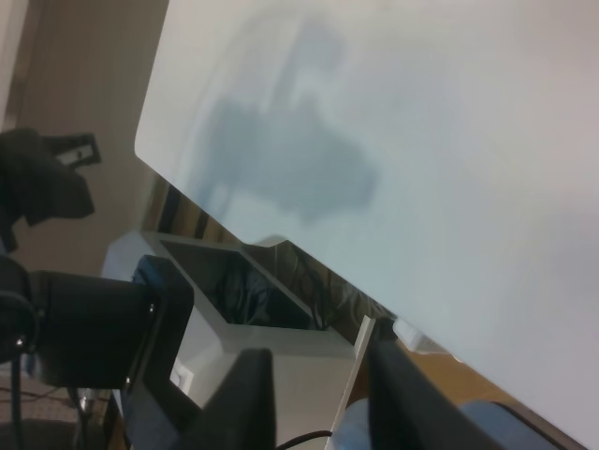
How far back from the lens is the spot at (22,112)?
216.7 centimeters

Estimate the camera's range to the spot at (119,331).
48.7 centimeters

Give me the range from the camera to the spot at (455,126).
33.0 centimeters

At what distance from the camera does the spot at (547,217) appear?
27.3 centimeters

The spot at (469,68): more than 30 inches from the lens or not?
no

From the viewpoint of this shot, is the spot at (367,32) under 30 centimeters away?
no

